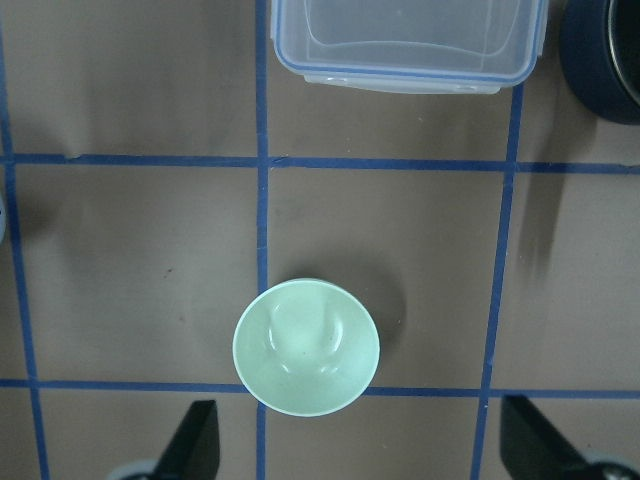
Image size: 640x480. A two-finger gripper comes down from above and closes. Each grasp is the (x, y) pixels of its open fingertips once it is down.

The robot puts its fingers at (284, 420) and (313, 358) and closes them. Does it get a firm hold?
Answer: Yes

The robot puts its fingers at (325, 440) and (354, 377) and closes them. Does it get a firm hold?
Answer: No

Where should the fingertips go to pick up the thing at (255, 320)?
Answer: [[331, 344], [385, 352]]

